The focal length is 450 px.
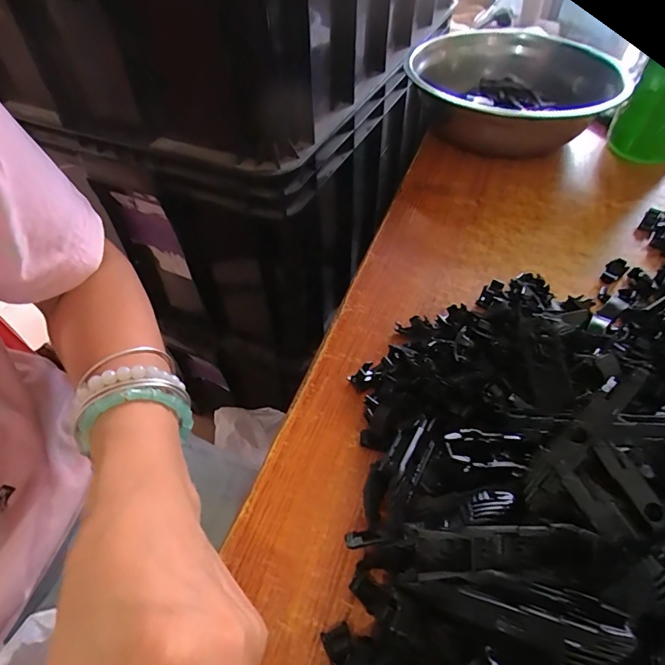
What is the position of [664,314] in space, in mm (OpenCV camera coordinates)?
(195, -10, 264)

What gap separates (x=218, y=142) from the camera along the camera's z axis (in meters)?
0.397

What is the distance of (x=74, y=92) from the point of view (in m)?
0.417

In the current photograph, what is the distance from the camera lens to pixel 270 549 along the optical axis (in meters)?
0.208

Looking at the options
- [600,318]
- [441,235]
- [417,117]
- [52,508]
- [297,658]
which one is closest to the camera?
[297,658]

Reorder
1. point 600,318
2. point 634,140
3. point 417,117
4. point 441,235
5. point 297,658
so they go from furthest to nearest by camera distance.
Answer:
point 417,117 > point 634,140 > point 441,235 > point 600,318 > point 297,658

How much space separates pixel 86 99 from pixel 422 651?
19.40 inches

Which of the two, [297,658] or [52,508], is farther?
[52,508]

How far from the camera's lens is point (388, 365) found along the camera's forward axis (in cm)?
26.1

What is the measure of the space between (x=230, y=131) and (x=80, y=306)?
204 mm

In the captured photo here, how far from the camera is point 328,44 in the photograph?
441 millimetres

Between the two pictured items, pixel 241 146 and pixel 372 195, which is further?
pixel 372 195

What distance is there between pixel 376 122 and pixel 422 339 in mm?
384

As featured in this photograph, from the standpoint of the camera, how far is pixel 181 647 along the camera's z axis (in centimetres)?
13.2

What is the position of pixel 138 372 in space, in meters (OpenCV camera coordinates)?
(-0.104, 0.022, 0.240)

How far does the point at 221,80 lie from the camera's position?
358mm

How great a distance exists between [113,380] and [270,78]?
264 mm

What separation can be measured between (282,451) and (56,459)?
181 millimetres

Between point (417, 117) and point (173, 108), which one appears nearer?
point (173, 108)

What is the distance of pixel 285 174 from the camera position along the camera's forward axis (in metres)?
0.404

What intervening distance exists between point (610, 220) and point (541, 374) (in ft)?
0.691

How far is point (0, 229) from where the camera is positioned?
0.225m

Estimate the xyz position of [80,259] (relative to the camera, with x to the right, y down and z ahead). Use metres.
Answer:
(-0.155, -0.045, 0.276)
